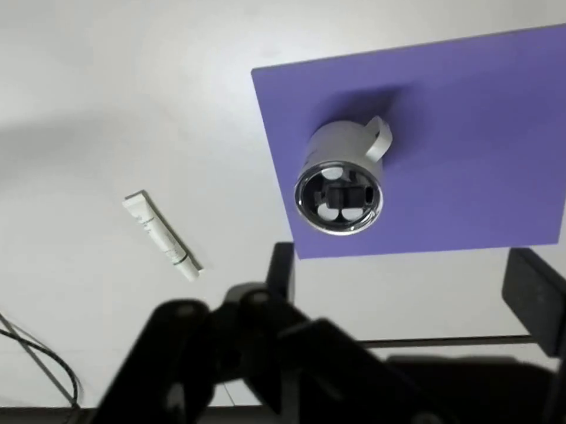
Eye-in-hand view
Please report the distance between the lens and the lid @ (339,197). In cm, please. 40.9
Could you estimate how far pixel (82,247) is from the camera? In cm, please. 64.8
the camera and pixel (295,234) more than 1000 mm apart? no
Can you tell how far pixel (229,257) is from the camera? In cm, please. 61.2
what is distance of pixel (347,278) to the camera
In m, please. 0.597
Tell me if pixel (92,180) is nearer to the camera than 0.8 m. yes
